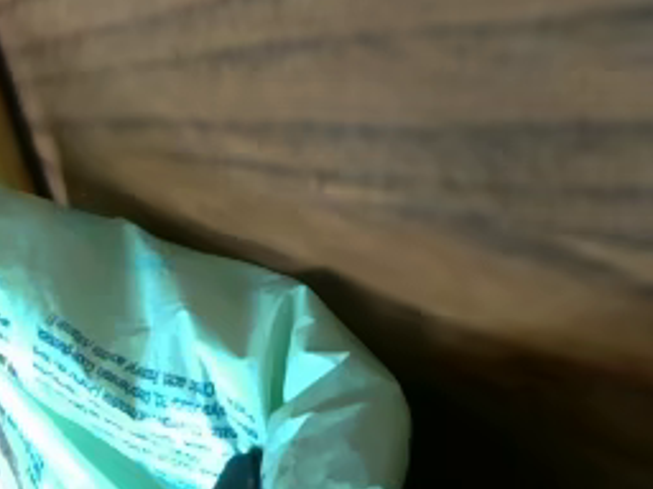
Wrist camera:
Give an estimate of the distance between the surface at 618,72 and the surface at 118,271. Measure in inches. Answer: 3.2 in
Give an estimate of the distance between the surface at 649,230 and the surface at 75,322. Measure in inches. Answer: 3.4 in
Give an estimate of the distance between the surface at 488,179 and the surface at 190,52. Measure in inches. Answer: 1.8 in
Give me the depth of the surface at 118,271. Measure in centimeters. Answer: 12.2 cm
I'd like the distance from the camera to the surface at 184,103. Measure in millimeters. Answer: 110 mm
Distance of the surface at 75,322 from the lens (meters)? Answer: 0.121 m
